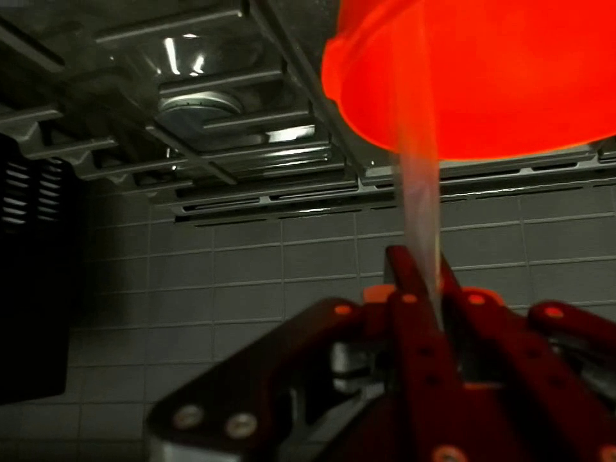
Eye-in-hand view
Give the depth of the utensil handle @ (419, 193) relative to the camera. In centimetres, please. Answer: 14.9 cm.
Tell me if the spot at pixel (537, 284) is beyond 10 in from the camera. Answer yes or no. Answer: Yes.
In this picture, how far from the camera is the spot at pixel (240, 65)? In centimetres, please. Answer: 28.4 cm.
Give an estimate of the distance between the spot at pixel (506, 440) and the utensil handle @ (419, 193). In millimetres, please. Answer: 85 mm.
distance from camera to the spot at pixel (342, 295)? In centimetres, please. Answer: 57.6 cm.
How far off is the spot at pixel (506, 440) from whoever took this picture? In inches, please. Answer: 3.1 in.
